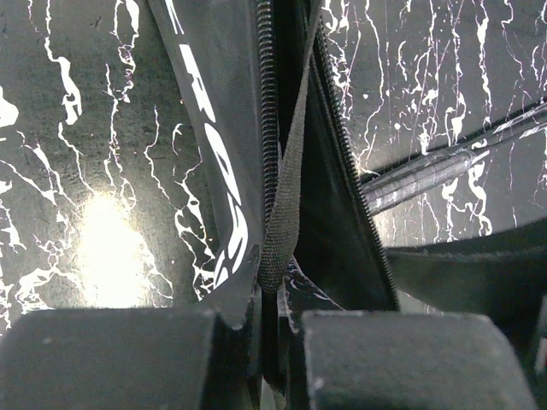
Looking through the camera, the spot at x=414, y=192 is about 12.5 in away.
As the crow flies, the spot at x=267, y=173 to the spot at x=414, y=192 is 9.5 in.
Comparing the spot at x=142, y=50 with the spot at x=375, y=20, the nearer to the camera is the spot at x=142, y=50.
As the crow flies, the spot at x=172, y=134 to the spot at x=79, y=382 is 11.2 in.
Going straight from the spot at x=142, y=50 to the spot at x=420, y=275 covers 10.8 in.
The distance between the camera and the spot at x=172, y=134 comes out to 11.5 in.
